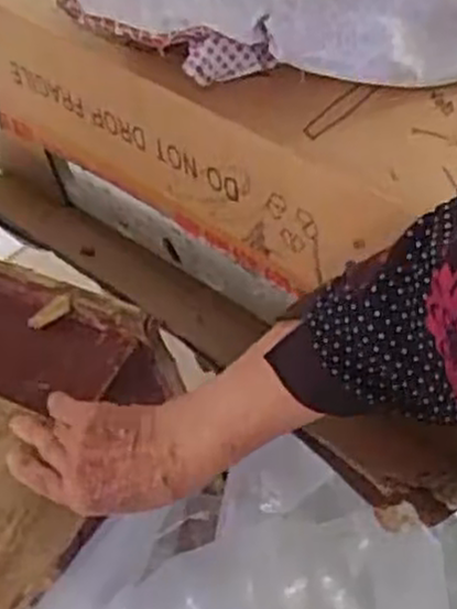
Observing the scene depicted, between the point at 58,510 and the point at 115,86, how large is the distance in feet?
1.061

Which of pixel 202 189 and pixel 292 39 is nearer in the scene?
pixel 292 39

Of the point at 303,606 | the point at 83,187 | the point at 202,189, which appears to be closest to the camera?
the point at 202,189

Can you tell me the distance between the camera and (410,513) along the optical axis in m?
0.584

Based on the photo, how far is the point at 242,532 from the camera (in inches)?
29.39

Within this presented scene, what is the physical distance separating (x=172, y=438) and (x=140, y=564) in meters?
0.323

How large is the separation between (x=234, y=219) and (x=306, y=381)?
20.0 centimetres

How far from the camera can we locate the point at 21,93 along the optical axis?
78.4 centimetres

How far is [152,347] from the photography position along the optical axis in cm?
69.4

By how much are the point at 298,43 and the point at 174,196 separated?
7.23 inches

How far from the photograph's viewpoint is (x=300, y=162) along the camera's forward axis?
1.809 feet

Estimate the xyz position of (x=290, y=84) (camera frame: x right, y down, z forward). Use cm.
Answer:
(4.5, -15.7, 60.0)

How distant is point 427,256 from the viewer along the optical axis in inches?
15.76

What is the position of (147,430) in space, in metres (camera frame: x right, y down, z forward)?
(-0.052, 0.083, 0.559)

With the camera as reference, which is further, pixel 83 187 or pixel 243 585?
pixel 83 187

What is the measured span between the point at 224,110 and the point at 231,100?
0.046ft

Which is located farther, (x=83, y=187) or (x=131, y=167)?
(x=83, y=187)

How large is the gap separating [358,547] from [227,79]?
422 mm

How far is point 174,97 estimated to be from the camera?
617mm

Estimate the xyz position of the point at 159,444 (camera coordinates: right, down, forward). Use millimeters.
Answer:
(-44, 92, 554)

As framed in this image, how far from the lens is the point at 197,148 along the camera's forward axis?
2.069 feet

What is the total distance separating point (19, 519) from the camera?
596 millimetres

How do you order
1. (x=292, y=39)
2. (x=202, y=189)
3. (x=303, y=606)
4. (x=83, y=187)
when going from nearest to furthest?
1. (x=292, y=39)
2. (x=202, y=189)
3. (x=303, y=606)
4. (x=83, y=187)
